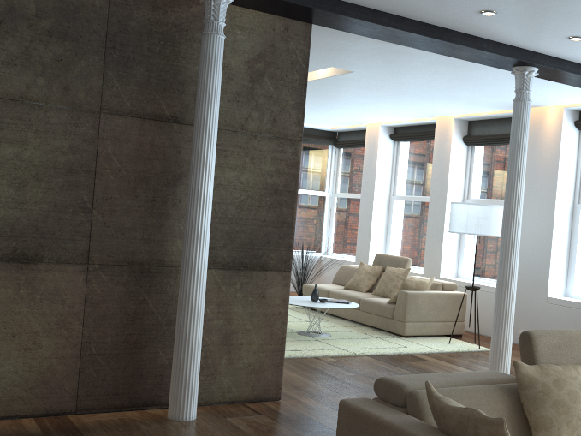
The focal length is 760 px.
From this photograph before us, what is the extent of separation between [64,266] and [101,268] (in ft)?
0.78

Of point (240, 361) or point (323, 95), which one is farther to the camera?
point (323, 95)

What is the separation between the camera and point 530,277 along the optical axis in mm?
9420

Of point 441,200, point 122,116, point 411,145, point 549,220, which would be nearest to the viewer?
point 122,116

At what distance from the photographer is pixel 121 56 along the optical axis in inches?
202

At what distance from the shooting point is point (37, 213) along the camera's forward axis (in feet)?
16.2

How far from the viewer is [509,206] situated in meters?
6.58

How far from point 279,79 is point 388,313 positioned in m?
4.63

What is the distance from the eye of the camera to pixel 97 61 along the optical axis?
199 inches

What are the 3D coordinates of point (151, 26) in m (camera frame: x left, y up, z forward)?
(0.94, 1.30, 5.23)

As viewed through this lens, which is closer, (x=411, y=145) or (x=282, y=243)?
(x=282, y=243)

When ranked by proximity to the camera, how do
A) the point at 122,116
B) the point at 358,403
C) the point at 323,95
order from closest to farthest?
1. the point at 358,403
2. the point at 122,116
3. the point at 323,95

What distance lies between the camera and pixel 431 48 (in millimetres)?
6200

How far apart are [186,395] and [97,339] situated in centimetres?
70

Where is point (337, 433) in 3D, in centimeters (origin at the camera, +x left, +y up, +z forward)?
(-23, -103, 362)

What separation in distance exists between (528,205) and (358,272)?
8.76 ft

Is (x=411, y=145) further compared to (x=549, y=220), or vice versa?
(x=411, y=145)

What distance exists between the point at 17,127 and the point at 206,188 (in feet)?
4.04

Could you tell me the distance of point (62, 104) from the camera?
16.3 feet

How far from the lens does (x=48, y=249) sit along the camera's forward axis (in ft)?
16.3

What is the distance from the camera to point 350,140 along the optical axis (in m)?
13.8

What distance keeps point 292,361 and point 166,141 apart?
296 cm

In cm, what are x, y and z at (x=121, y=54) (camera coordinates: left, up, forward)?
(112, 109, 514)
